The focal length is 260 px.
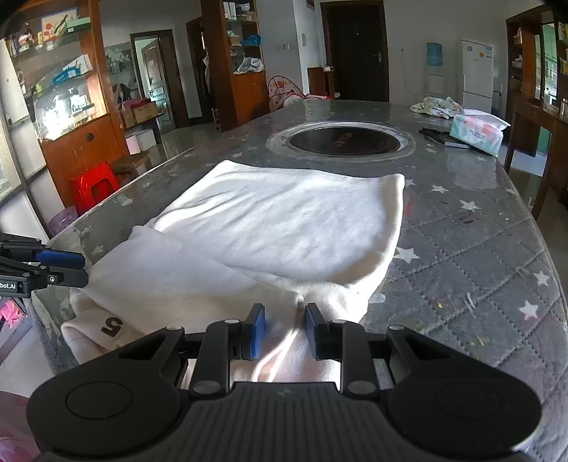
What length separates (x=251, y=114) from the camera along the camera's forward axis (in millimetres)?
3355

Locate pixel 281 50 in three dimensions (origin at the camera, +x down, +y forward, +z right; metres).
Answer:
(-2.795, 3.027, -0.030)

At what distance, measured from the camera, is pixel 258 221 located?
0.909ft

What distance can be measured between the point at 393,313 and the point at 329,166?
0.273 meters

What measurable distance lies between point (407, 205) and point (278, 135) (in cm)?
39.1

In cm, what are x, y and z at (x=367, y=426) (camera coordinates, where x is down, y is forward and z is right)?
(3.7, 4.2, 1.7)

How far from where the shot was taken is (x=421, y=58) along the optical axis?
284.1cm

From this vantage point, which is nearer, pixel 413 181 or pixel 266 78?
pixel 413 181

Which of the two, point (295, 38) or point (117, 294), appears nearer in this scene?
point (117, 294)

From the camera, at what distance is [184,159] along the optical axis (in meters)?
0.520

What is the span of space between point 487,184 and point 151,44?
5299mm

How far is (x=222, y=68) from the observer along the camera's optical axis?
9.036 ft

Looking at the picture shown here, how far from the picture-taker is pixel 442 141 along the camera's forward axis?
0.451 metres

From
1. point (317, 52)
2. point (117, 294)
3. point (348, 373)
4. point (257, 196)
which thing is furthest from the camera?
point (317, 52)

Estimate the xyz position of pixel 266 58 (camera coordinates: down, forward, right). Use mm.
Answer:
(-2764, 3160, -245)

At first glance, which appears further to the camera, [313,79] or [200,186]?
[313,79]

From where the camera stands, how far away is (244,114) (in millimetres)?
3244

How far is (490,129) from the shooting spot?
0.373 meters

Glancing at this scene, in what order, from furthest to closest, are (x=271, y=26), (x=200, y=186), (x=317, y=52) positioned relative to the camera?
1. (x=317, y=52)
2. (x=271, y=26)
3. (x=200, y=186)

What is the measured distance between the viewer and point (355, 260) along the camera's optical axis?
213 millimetres

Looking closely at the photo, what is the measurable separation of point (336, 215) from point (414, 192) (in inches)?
4.86

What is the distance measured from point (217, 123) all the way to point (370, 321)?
4.074 meters

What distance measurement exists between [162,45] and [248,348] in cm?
533.6
